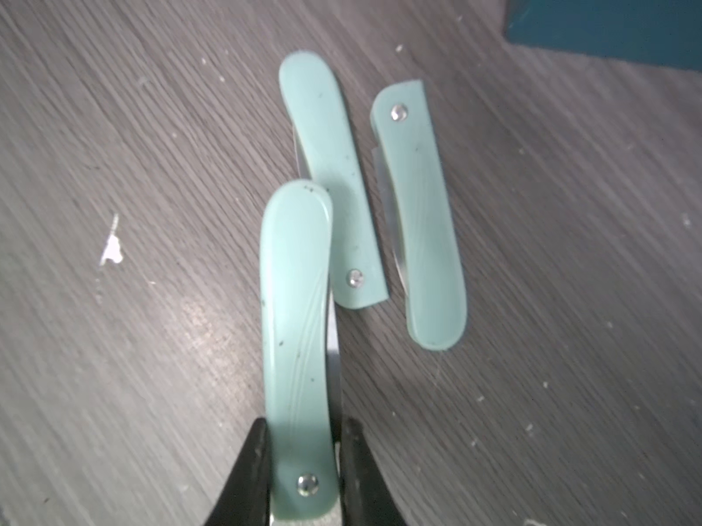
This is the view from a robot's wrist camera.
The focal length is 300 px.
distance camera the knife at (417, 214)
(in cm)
11.7 cm
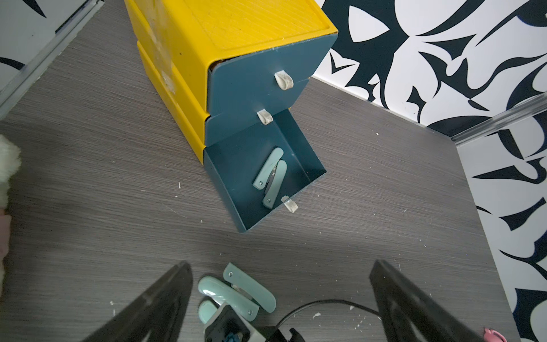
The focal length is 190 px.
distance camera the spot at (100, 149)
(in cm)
29.9 cm
